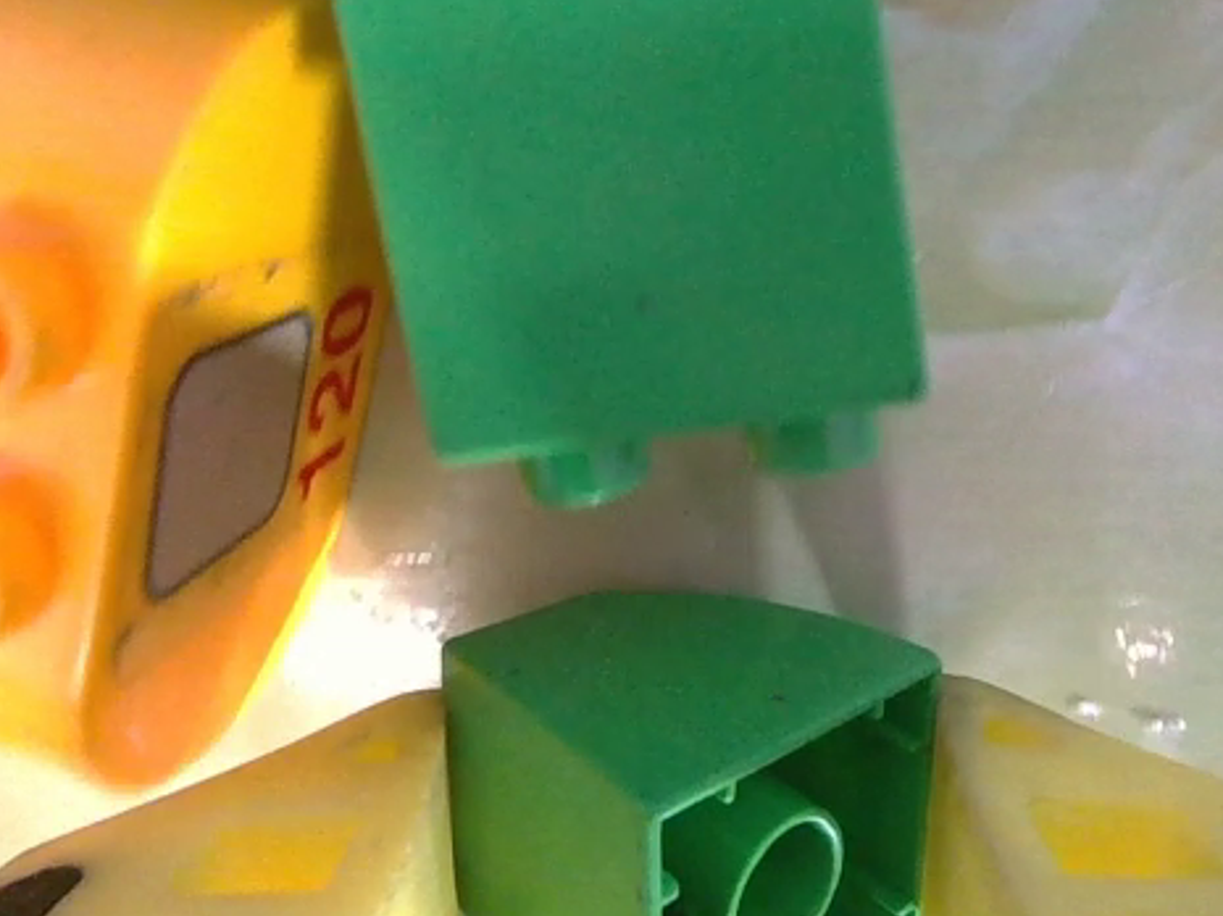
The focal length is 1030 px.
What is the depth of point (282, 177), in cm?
7.0
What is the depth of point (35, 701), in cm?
6.4
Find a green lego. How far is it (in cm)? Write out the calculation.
Pixel: (614, 27)
Endpoints: (375, 164), (885, 83)
Apparent size = √((885 - 375)² + (164 - 83)²) = 516 px
Actual size ≈ 3.0 cm
Depth = focal length × actual size / apparent size = 1030 × 3.0 / 516 = 6.0 cm
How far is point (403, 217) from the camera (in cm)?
6.2
